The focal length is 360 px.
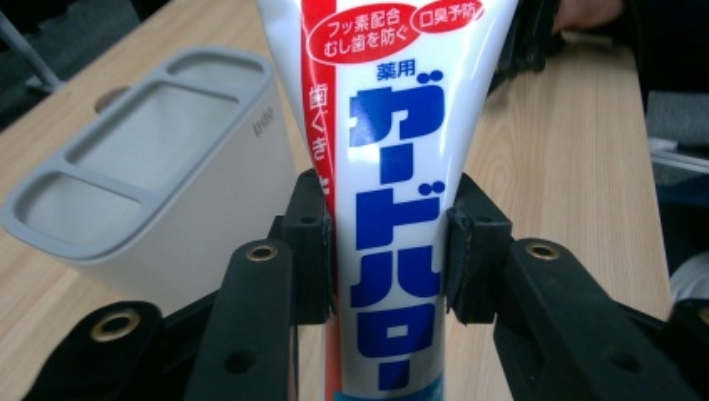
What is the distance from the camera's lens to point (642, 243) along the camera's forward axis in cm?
25.6

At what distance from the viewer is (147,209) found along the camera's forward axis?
6.06 inches

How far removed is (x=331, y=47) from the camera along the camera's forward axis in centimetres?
8.2

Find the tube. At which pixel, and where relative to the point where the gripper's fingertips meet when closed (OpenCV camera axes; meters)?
[393, 192], offset (0.000, -0.004, -0.024)

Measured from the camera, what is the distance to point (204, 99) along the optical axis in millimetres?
213

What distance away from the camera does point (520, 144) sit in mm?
319

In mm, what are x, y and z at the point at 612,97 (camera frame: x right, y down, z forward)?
(250, -100, 348)

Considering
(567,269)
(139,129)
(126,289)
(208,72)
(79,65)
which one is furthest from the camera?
(79,65)

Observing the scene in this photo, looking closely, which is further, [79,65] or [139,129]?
[79,65]

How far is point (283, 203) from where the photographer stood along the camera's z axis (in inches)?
10.67

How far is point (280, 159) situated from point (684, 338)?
217 millimetres

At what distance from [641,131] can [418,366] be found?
1.131 ft

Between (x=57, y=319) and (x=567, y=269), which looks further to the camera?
(x=57, y=319)

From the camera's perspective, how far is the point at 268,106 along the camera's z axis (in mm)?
208

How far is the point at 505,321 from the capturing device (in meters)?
0.079

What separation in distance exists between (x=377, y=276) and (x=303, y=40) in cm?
5.9

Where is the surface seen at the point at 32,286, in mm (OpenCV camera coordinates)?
(-236, 63, 264)

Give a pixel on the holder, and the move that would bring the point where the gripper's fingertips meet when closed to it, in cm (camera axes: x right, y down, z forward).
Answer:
[142,167], offset (-13.8, -2.2, 10.6)

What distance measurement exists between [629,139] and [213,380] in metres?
0.381
